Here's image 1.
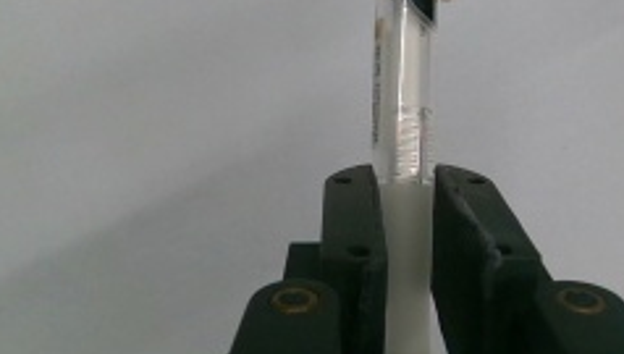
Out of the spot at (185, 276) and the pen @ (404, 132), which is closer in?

It looks like the pen @ (404, 132) is nearer.

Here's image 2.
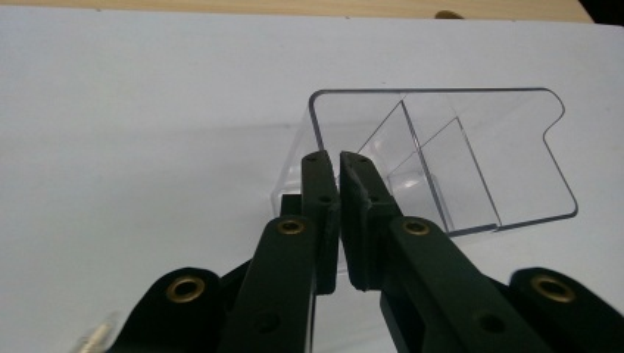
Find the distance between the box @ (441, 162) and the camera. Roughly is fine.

244 mm or so.

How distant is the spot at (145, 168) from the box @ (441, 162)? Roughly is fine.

My estimate is 208 mm.

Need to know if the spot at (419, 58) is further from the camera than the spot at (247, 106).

yes

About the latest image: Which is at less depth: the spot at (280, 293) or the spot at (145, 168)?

Should be the spot at (280, 293).

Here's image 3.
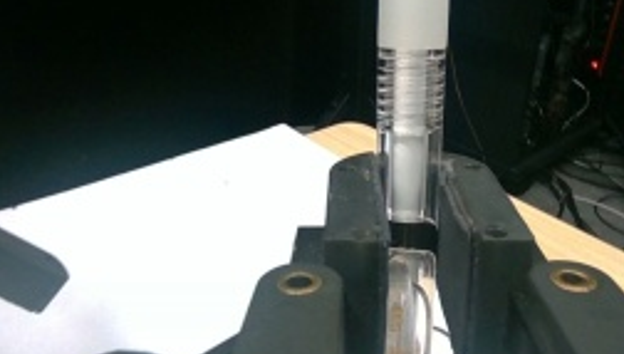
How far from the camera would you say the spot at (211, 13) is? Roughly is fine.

Roughly 1103 mm from the viewpoint.

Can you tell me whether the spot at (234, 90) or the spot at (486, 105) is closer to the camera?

The spot at (234, 90) is closest.

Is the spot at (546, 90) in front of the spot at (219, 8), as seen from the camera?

no

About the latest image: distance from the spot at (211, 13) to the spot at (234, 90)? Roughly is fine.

174 mm

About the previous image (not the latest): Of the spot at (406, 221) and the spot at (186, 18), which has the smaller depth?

The spot at (406, 221), by the look of it.

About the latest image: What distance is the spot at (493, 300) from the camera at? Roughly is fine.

75 mm from the camera.

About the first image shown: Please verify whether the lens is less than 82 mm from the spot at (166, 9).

no

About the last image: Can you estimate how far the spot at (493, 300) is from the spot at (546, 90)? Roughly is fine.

approx 1663 mm

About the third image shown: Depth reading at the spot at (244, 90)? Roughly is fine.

I'd say 1218 mm.

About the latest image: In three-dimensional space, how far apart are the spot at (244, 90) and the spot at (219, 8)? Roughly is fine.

Just about 188 mm.

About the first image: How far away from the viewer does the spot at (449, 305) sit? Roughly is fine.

Close to 92 mm.

